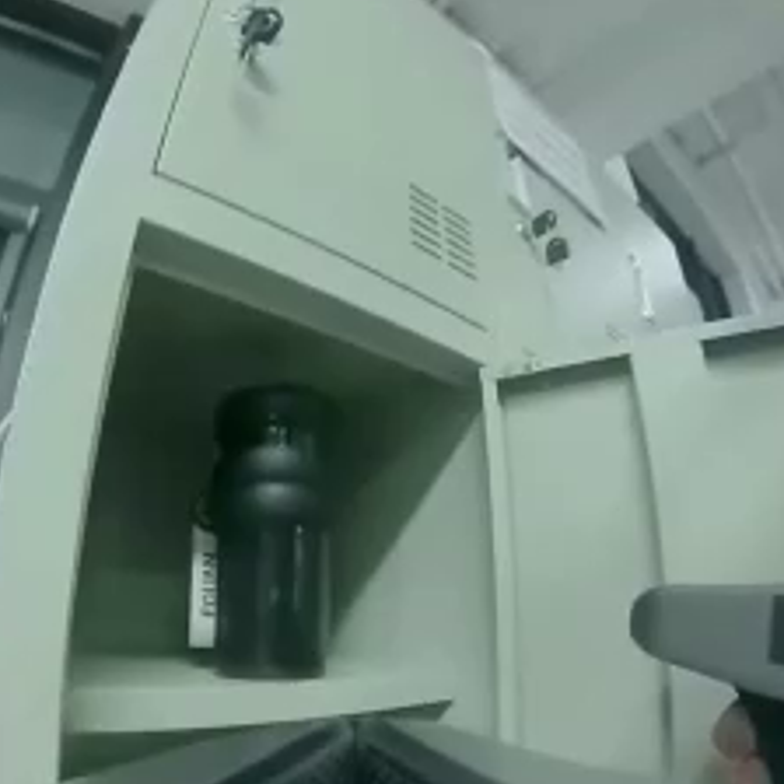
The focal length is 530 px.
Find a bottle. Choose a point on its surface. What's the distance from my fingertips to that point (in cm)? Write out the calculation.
Where the fingertips would meet: pixel (388, 705), depth ≈ 11.0 cm
Bottle: pixel (264, 533), depth ≈ 33.2 cm
Forward = object depth − fingertip depth = 33.2 − 11.0 = 22.2 cm
Right of the fingertips ≈ -6.4 cm
Down from the fingertips ≈ -0.8 cm
Distance = √(forward² + right² + down²) = √(22.2² + (-6.4)² + (-0.8)²) = 23.1 cm
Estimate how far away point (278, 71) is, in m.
0.316
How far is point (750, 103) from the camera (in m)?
3.483
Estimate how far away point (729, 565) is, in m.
0.266
